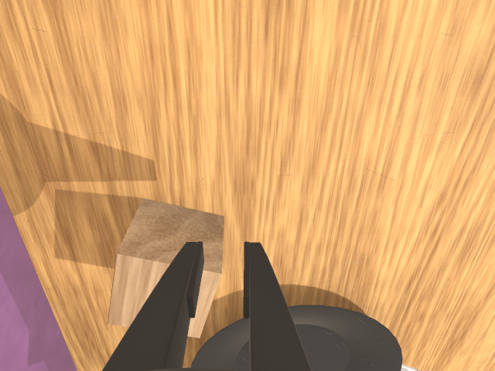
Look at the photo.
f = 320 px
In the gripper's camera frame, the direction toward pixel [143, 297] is down.
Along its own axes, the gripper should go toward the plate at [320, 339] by 7.4 cm to the right and 15.1 cm down.
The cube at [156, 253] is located 4.2 cm from the end effector's fingertips.
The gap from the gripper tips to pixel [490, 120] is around 17.5 cm.
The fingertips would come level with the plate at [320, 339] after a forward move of 6.1 cm.
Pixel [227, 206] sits 6.7 cm from the gripper's fingertips.
